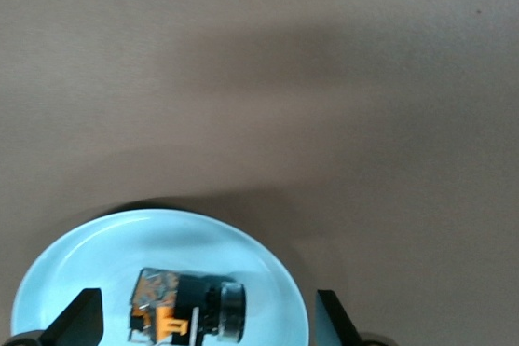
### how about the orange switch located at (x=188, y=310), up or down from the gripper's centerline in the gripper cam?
Down

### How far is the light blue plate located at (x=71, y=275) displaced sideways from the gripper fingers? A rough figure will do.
Left 4 inches

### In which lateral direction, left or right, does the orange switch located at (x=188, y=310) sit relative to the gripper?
Left

